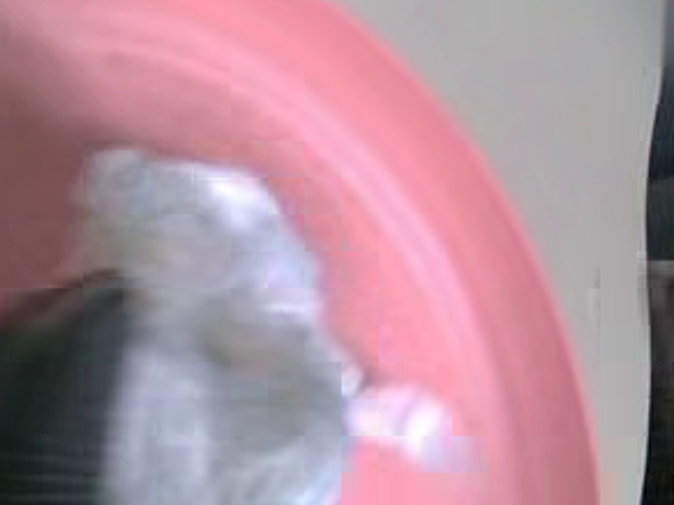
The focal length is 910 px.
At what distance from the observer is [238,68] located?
186 millimetres

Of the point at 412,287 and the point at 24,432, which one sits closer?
the point at 24,432

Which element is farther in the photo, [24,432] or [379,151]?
[379,151]

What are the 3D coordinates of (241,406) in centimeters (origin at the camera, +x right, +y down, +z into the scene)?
(-1.3, 2.1, 12.5)

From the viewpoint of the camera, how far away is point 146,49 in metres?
0.17

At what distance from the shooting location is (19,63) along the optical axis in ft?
0.49

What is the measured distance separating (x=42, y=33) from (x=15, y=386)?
0.10 m

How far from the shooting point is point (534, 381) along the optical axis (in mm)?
215

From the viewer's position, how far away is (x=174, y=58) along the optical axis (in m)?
0.17

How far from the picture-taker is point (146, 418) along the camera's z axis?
11.8cm

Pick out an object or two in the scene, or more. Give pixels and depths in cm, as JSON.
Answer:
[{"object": "crumpled whitish wad", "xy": [201, 413], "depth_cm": 12.2}]

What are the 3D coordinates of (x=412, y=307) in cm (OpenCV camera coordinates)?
(1.6, 1.2, 20.4)

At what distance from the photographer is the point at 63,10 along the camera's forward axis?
0.16m

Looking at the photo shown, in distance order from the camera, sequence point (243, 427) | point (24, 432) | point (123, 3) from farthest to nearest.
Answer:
point (123, 3) > point (243, 427) > point (24, 432)

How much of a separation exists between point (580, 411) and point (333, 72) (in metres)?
0.10

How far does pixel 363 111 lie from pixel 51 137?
75 mm

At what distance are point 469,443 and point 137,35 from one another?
4.37 inches

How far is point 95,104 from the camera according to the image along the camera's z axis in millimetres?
162
